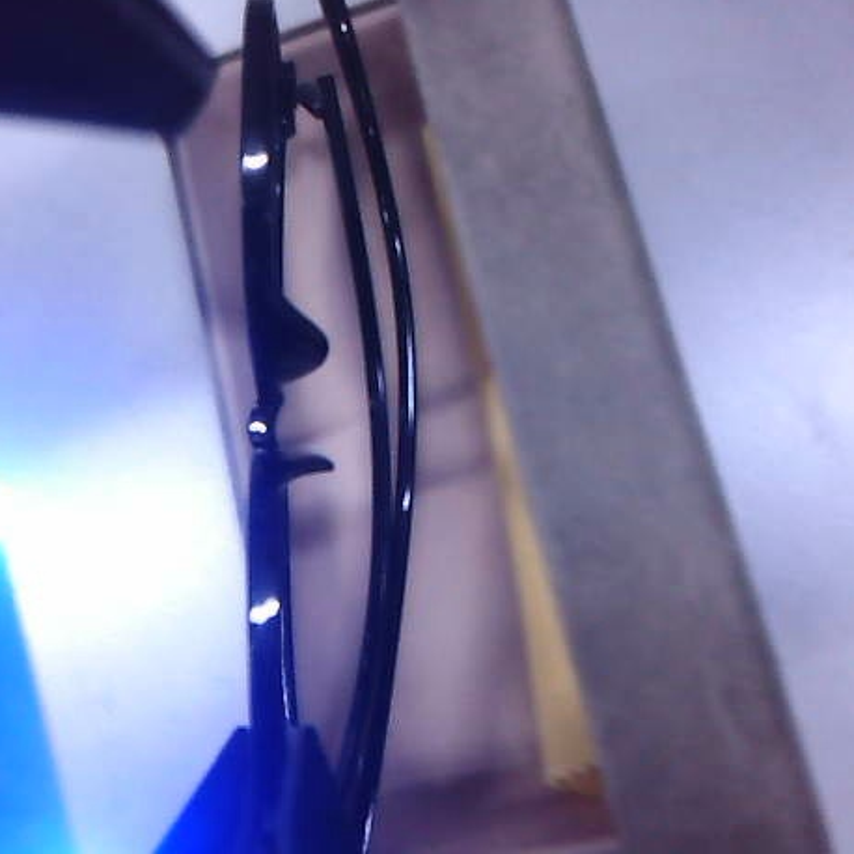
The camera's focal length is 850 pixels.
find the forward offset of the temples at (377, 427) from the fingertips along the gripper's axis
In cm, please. 7.5 cm
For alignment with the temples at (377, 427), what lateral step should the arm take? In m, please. right by 0.012 m
